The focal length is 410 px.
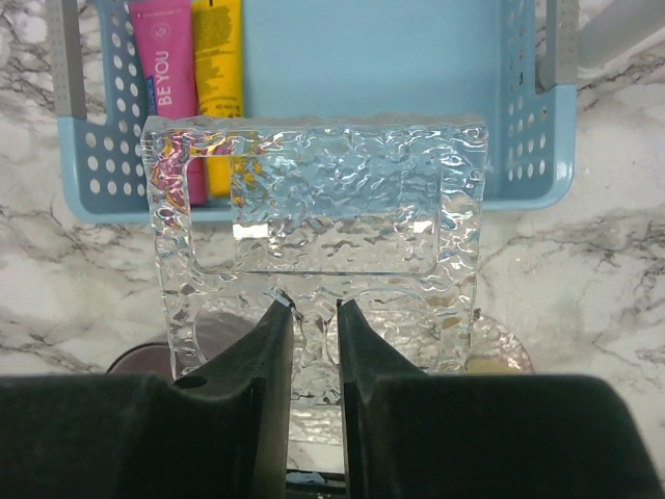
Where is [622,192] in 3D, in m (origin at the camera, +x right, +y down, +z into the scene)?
(0.208, -0.043, 0.291)

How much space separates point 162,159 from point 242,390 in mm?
89

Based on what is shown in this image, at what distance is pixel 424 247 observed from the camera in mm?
134

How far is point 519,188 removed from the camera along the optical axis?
0.259 metres

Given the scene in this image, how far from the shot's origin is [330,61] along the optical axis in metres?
0.303

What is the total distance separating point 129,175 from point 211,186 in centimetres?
5.9

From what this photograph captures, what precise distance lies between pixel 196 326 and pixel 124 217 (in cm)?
13.3

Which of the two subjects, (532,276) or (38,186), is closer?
(532,276)

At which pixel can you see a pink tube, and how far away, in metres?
[166,52], 0.286 metres

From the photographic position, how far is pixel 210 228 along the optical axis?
12.73 inches

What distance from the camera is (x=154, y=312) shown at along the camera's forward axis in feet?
1.112

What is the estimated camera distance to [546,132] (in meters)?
0.224

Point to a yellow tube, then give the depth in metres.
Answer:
(218, 52), 0.292 metres

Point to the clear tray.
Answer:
(312, 198)

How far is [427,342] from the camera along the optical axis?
0.483 ft

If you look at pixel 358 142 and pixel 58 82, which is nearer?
pixel 358 142

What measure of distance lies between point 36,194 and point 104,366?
0.515 feet

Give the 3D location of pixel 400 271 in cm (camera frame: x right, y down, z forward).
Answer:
(2.2, 0.7, 13.7)

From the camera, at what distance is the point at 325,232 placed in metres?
0.138

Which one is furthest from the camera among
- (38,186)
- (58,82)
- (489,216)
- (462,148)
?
(38,186)
